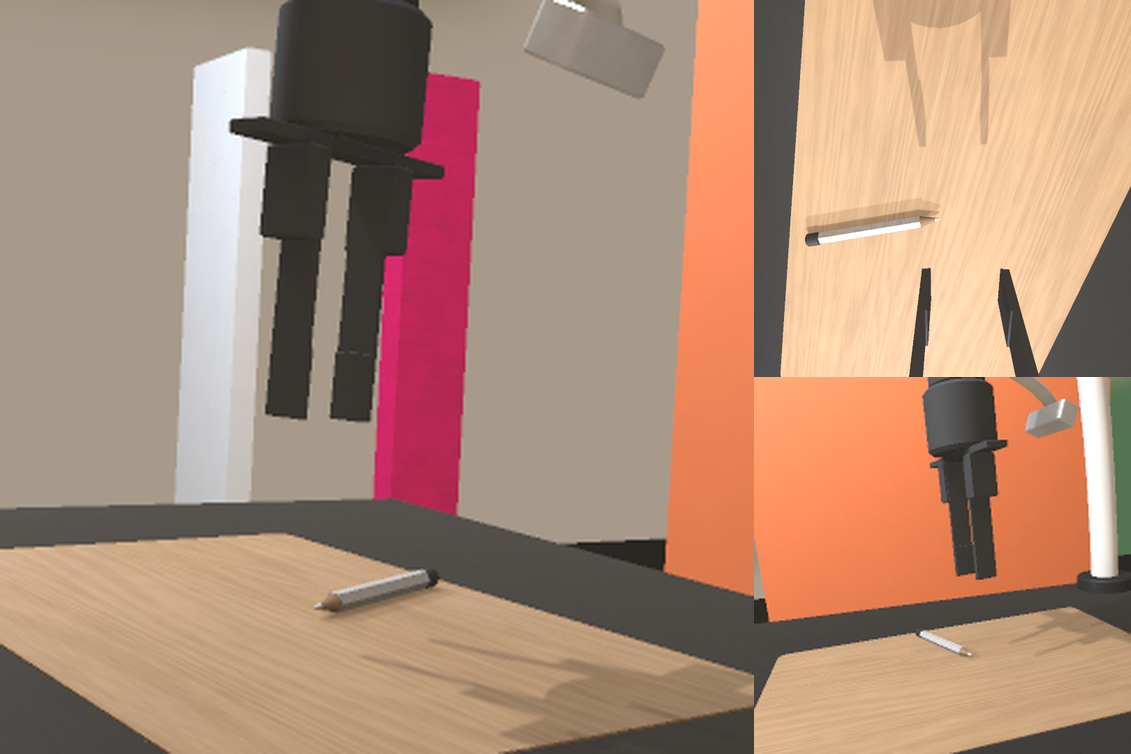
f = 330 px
**Has the point at (1050,235) got more than 14 cm of space between it and the camera? (yes/no)**
Yes

**depth of the point at (1116,75)
In centimeters, please.**
22.6

**Please tell me the depth of the pencil at (868,230) as seen from the camera. In centimeters, please.**
25.6

**What is the direct line distance between the pencil at (868,230) and the point at (973,38), in centimeters?**
15.7

**What distance separates the point at (1050,235) from the point at (953,93), in centimeters?**
14.2

**What's the as-the-crow-flies distance from the point at (894,245) to the point at (1125,347), in centimeters?**
26.1

